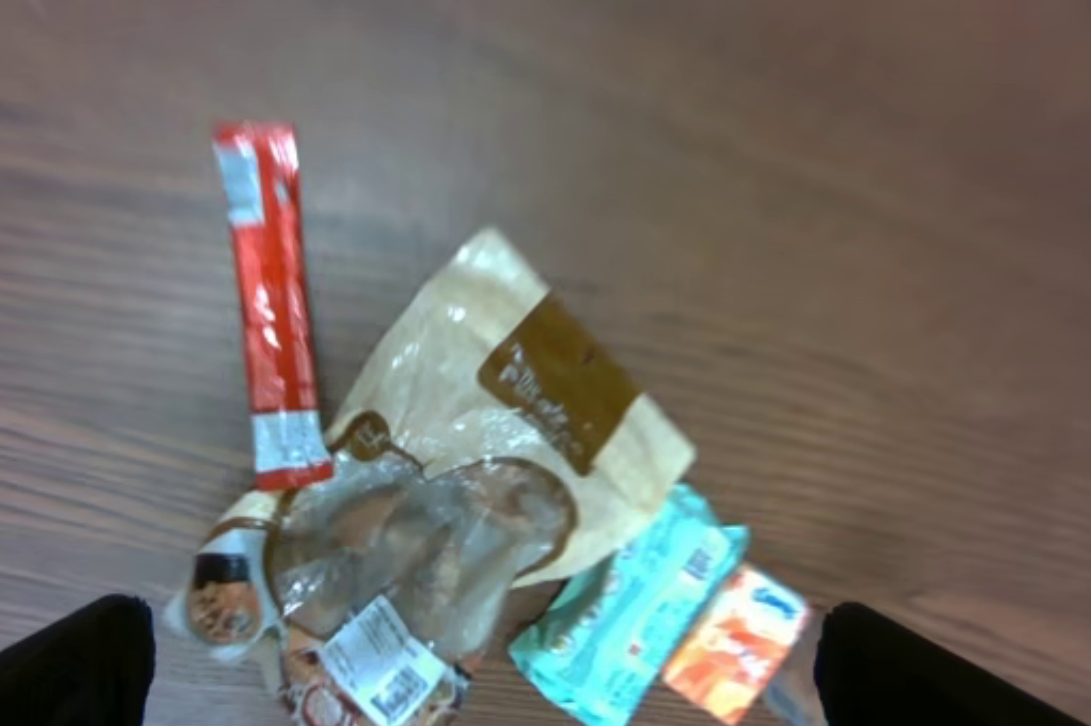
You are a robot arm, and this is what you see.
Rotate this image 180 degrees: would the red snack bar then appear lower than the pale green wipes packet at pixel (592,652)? Yes
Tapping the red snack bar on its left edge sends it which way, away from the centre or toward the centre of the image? Toward the centre
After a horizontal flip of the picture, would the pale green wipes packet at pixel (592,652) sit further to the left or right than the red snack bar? Left
